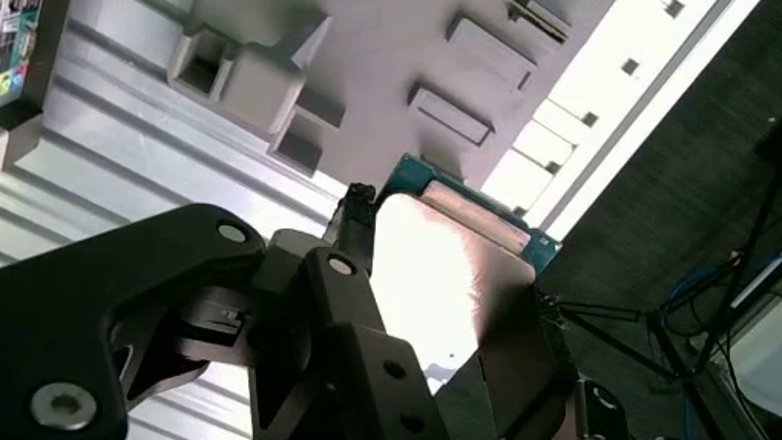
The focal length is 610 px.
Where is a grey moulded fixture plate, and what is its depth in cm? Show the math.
Location: (391, 52)
Opposite edges: (169, 65), (566, 65)
Apparent size = 566 - 169 = 397 px
True size ≈ 23.9 cm
Distance from the camera = focal length × true size / apparent size = 610 × 23.9 / 397 = 36.7 cm
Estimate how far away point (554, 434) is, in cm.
11.7
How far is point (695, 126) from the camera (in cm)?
121.0
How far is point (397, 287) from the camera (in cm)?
14.8
